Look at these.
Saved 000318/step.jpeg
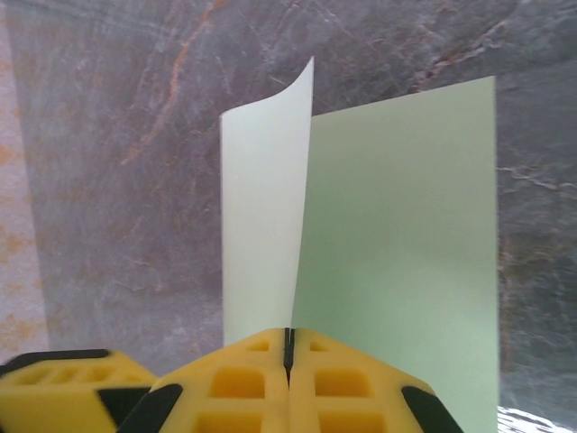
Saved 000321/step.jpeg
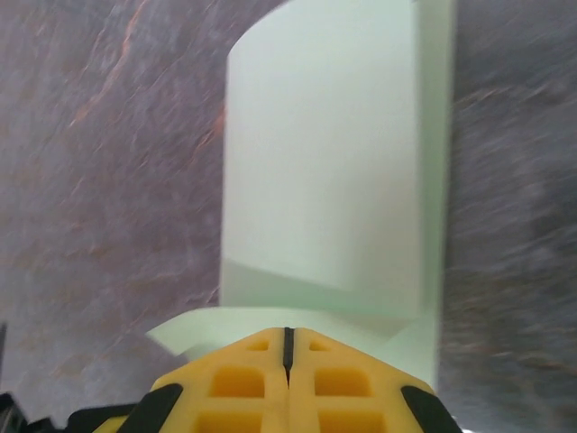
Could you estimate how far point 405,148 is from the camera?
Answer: Estimated at 4.2 in.
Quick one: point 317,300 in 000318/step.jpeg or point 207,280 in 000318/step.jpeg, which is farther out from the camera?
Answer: It's point 207,280 in 000318/step.jpeg.
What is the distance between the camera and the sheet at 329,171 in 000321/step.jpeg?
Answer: Its depth is about 4.7 in.
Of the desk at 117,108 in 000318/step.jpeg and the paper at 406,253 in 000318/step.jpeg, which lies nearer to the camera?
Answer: Looks like the paper.
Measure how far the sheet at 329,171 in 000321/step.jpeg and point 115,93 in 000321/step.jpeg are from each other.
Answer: Around 7.1 in.
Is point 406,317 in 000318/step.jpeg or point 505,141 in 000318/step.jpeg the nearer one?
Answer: Point 505,141 in 000318/step.jpeg is nearer.
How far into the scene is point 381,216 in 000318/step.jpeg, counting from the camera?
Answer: Around 5.0 in.
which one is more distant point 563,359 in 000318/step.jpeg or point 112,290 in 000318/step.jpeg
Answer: Point 112,290 in 000318/step.jpeg, by depth.
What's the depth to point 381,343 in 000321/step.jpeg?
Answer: It's about 4.3 in away.
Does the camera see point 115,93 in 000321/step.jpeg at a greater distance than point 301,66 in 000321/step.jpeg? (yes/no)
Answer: yes
